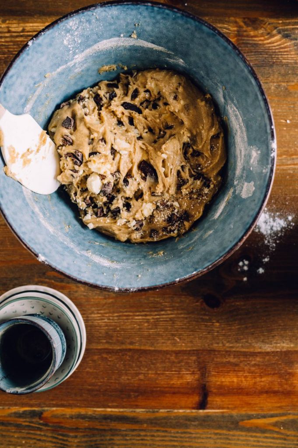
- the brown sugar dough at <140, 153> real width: 15.5 cm
